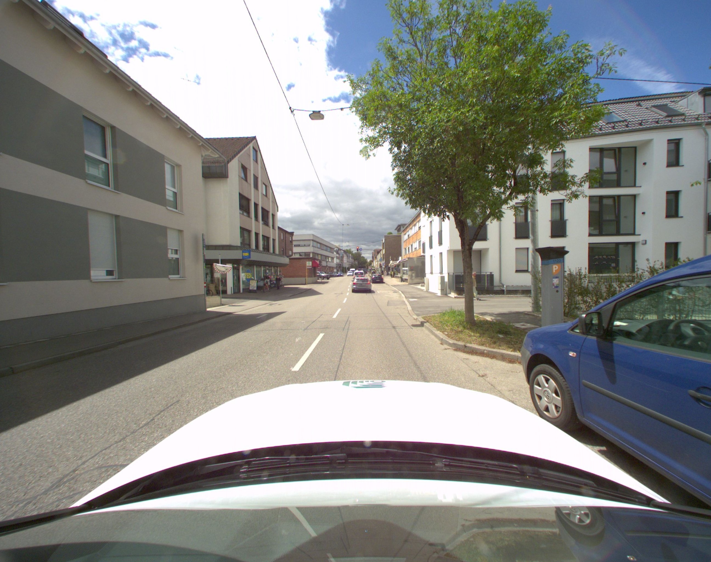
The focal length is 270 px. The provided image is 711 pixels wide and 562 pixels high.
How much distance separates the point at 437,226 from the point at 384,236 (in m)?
51.3

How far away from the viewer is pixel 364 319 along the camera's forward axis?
978 cm

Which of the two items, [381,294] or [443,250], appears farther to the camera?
[381,294]

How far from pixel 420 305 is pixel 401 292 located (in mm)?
9205

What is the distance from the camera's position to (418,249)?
4026 centimetres

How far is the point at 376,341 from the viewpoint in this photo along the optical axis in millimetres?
6474

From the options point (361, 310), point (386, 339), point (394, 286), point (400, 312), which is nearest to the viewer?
point (386, 339)

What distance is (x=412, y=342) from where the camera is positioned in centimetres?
635

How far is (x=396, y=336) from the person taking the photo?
6993 mm

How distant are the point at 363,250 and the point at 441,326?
4809 cm

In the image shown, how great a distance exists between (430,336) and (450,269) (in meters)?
13.2

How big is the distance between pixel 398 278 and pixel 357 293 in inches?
932

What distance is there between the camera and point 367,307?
45.4 feet

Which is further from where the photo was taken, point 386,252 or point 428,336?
point 386,252

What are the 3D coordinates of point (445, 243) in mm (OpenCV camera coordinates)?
(6127, -2548, 19122)

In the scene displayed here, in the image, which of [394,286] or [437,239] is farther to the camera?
[394,286]

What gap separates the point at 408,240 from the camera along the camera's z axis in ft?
162

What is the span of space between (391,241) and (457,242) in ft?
178

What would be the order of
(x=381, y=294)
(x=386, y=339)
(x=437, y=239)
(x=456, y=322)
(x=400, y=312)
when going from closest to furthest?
(x=386, y=339) → (x=456, y=322) → (x=400, y=312) → (x=437, y=239) → (x=381, y=294)

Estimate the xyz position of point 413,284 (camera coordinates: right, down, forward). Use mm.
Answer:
(6797, 616, 33888)

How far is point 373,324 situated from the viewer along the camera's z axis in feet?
28.8

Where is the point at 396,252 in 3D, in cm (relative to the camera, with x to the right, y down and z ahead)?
(983, -722, 7186)

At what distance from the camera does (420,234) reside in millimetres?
38759
